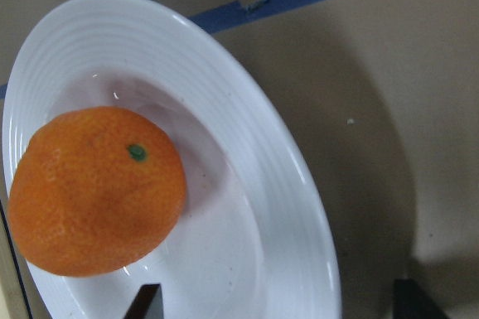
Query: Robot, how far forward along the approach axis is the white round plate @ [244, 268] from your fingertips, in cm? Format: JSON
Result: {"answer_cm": 1.6}
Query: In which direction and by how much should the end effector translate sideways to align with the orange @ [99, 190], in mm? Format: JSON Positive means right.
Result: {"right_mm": -66}
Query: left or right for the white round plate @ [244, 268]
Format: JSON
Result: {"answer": "left"}
